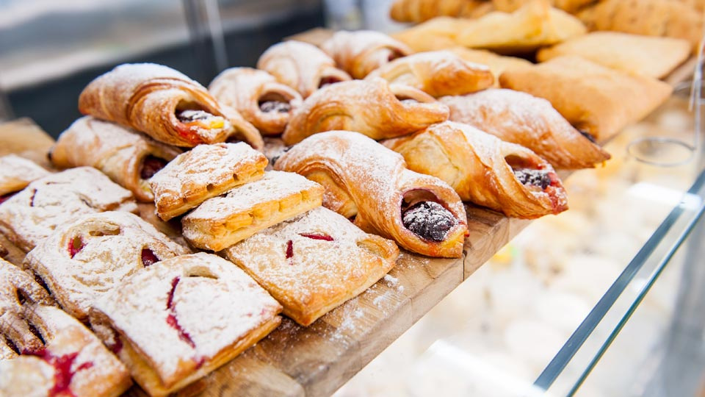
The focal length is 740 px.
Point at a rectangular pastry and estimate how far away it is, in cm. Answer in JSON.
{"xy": [314, 262], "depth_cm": 40.0}
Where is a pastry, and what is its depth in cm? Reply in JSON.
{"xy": [381, 192], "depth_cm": 43.5}
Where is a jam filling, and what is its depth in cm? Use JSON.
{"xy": [429, 220], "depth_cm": 43.2}
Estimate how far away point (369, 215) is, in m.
0.442
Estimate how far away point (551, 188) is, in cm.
47.1
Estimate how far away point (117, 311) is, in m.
0.362
